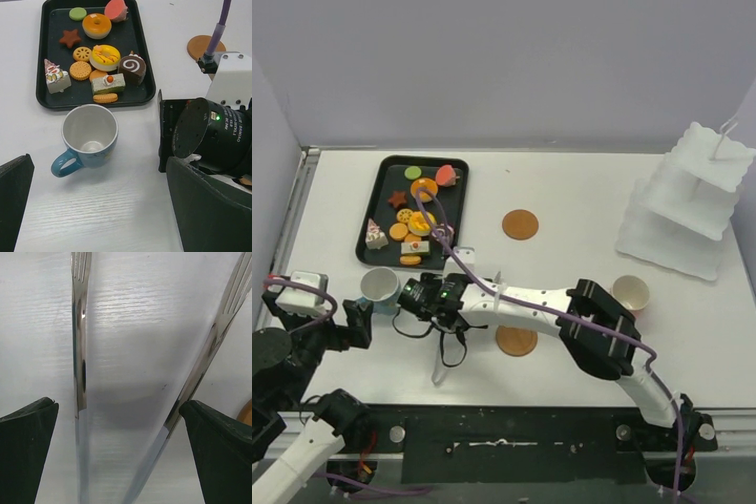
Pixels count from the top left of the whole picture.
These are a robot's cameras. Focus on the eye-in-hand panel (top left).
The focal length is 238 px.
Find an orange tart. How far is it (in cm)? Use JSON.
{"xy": [97, 25], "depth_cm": 55.1}
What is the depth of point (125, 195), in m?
0.402
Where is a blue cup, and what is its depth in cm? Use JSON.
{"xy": [89, 137], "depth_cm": 42.1}
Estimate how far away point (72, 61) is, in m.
0.534
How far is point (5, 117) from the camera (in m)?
0.467
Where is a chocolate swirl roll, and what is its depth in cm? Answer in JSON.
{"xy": [131, 64], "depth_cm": 48.9}
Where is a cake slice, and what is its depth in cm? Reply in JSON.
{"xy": [56, 76], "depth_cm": 46.3}
